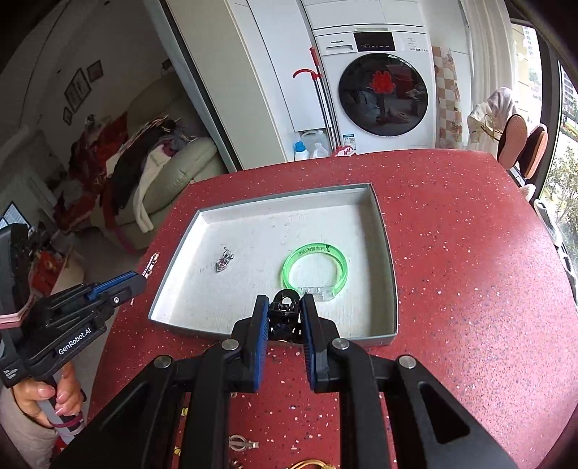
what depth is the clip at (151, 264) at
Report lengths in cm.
37.7 cm
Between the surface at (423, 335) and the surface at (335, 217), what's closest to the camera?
the surface at (423, 335)
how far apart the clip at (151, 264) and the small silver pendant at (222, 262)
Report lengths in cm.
18.3 cm
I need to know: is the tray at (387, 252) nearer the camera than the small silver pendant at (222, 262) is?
yes
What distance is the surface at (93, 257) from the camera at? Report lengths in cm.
170.2 cm
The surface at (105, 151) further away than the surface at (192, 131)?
yes
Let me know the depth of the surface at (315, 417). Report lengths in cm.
15.7 cm
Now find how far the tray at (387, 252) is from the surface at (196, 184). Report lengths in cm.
49.2 cm
